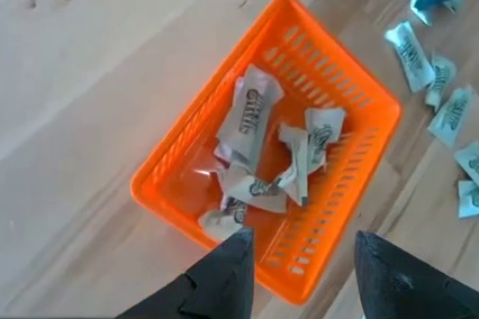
Relative to the gripper, how far over to the left or right is the pale sachet at [400, 36]? Answer in a sentence. The sideways correction needed to align the end effector with the pale sachet at [400, 36] is 103 millimeters right.
Which way, up or down in its own camera frame, should the end effector shift to point directly at the pale sachet at [400, 36]? Answer in a sentence. In image space, the end effector points at the pale sachet at [400, 36] after moving up.
aligned with the orange bin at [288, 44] within 27 millimeters? nope
